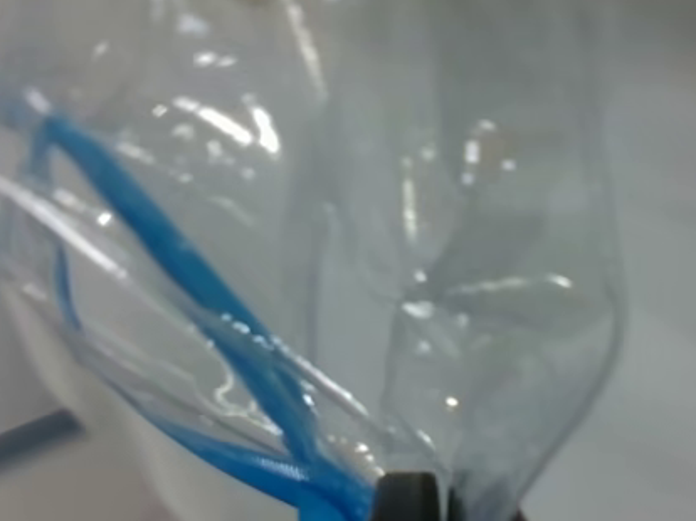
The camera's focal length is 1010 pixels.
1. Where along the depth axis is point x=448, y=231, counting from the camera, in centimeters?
22.2 cm
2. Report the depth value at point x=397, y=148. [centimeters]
23.0 cm
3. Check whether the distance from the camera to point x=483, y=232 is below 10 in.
yes
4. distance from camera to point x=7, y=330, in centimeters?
89.6 cm
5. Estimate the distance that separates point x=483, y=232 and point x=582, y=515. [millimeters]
66 mm
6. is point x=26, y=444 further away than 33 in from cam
yes
